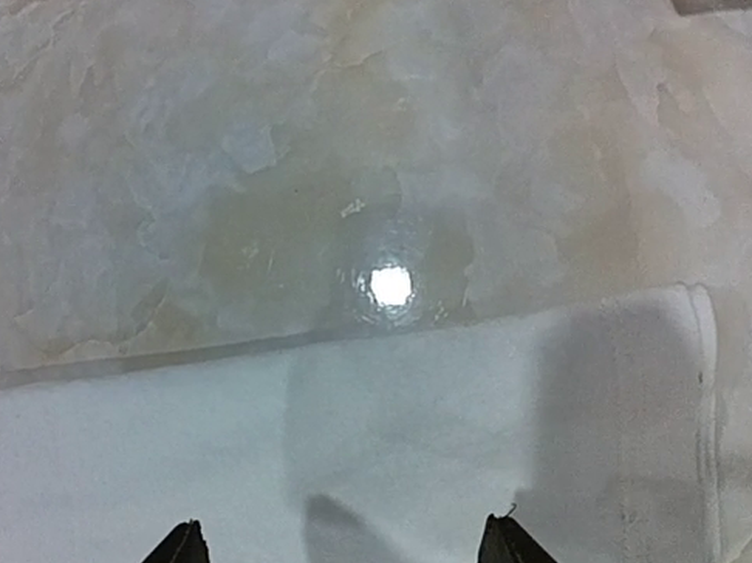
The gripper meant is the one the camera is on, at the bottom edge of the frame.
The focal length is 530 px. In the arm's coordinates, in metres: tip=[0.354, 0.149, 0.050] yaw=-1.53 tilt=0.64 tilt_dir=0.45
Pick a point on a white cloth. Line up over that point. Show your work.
White cloth: at (429, 436)
Where the gripper would land: (386, 497)
Error right in the picture ≈ 0.012 m
Error up in the picture ≈ 0.018 m
Picture right, in the arm's axes = (cos(yaw), sin(yaw)) = (cos(-1.53), sin(-1.53)) = (0.041, -0.999)
Picture up, in the arm's axes = (-sin(yaw), cos(yaw)) = (0.999, 0.041)
Move = error right × picture right + error up × picture up = 0.012 × (0.041, -0.999) + 0.018 × (0.999, 0.041) = (0.018, -0.011) m
New position = tip + move = (0.354, 0.149) + (0.018, -0.011) = (0.372, 0.138) m
Distance to move = √(0.018² + (-0.011)²) = 0.021 m
Lined up to begin with (within 0.02 m)? 0.021 ≥ 0.02, so no
